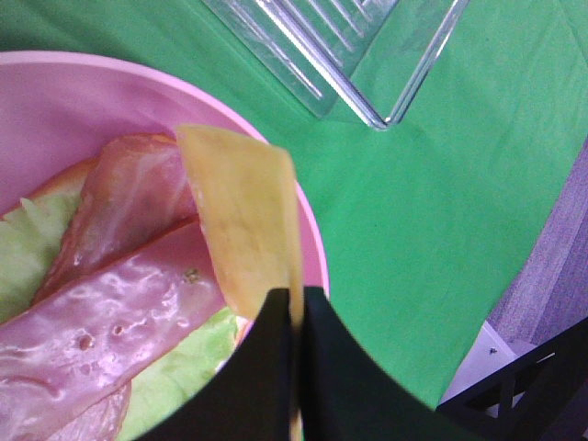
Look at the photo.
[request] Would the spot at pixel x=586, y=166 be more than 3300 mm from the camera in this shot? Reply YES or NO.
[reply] NO
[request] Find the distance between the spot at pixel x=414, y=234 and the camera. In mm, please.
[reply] 287 mm
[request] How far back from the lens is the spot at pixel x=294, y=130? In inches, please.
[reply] 9.0 in
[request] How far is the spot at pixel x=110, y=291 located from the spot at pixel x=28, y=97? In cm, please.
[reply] 7.1 cm
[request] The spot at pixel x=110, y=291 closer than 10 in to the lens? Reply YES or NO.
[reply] YES
